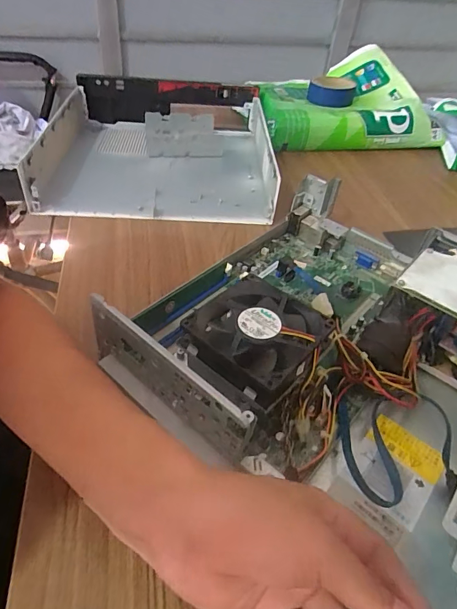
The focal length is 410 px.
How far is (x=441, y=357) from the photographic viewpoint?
404mm

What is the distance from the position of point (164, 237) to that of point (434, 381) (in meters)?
0.345

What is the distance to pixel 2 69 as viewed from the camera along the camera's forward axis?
43.15 inches

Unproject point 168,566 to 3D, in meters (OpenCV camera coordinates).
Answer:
(-0.029, 0.125, 0.202)

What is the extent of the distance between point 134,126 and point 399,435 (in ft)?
2.194

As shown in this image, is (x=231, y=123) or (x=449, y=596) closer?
(x=449, y=596)

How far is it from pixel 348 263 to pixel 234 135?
0.412m

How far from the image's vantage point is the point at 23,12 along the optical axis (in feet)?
3.505

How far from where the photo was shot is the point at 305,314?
0.344 meters

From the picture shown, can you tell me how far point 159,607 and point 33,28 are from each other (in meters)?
1.364

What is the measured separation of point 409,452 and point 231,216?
0.364m

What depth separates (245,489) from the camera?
0.210m

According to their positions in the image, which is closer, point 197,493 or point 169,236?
point 197,493

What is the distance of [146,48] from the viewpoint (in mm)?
1266

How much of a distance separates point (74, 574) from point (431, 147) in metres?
0.886

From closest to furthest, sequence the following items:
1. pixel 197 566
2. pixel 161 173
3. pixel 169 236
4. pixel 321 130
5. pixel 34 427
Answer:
pixel 197 566 → pixel 34 427 → pixel 169 236 → pixel 161 173 → pixel 321 130

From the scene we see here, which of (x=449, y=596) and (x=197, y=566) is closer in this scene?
(x=197, y=566)

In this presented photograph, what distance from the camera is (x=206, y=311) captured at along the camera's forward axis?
0.334 metres

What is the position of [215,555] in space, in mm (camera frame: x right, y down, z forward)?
(-7, 117, 198)

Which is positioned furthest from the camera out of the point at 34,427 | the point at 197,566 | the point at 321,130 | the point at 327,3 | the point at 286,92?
the point at 327,3

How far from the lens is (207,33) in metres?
1.275

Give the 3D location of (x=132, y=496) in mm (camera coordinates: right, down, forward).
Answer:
(-48, 97, 211)

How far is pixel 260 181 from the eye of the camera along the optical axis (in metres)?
0.634
